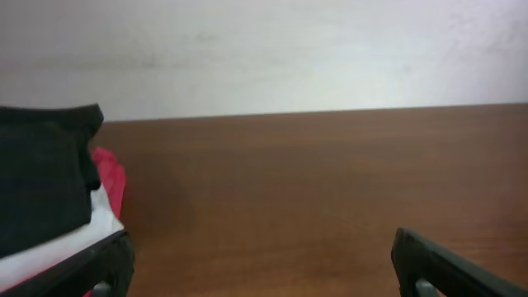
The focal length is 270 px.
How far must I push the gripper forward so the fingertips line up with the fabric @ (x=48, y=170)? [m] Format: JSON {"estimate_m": 0.117}
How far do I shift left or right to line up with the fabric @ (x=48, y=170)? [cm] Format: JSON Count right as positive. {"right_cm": -17.8}
